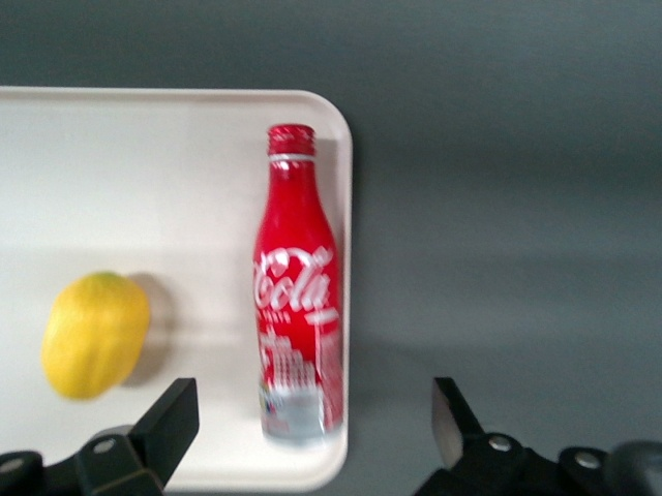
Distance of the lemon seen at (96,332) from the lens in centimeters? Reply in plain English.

Somewhere near 23.4 centimeters.

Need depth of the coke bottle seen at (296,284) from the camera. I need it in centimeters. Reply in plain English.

Roughly 22.7 centimeters.

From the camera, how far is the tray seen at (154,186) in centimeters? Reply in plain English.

Looks like 27.1 centimeters.

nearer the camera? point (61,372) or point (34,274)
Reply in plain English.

Closer: point (61,372)

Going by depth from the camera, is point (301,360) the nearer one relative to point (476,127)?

Yes

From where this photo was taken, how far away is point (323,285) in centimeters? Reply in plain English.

23.3 centimeters.

